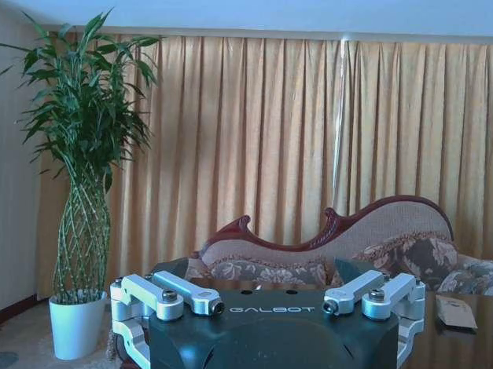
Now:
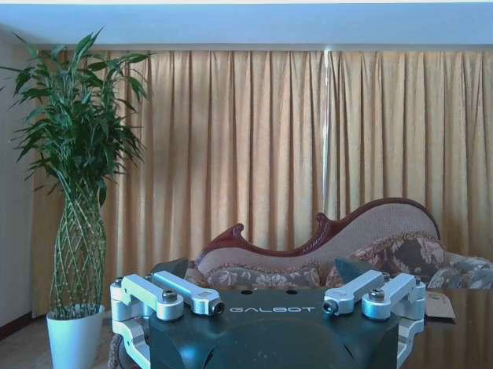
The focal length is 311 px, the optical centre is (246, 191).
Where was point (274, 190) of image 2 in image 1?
[282, 182]
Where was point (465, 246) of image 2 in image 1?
[479, 248]
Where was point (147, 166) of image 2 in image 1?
[154, 153]
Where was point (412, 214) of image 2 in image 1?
[425, 213]
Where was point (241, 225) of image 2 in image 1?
[248, 217]
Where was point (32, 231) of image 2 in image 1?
[38, 214]
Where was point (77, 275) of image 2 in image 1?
[80, 261]
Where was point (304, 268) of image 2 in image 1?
[310, 263]
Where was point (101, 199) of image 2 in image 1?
[106, 185]
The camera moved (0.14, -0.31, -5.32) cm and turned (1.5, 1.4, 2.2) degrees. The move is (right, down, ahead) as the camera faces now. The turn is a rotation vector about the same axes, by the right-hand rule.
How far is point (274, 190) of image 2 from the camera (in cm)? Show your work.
In image 1: (282, 182)
Lens distortion: small
With the camera's turn undone = (282, 182) rotated by (-1.5, -1.4, -2.2) degrees = (274, 189)
Parallax in y = 189 − 190 = -1 px, too small to triangulate
Depth by eye ≈ 266.6 cm
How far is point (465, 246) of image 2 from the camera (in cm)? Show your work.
In image 1: (479, 248)
Lens distortion: small
With the camera's turn undone = (479, 248) rotated by (-1.5, -1.4, -2.2) degrees = (471, 247)
Parallax in x = 471 − 465 = 6 px, too small to triangulate
Depth by eye ≈ 260.4 cm
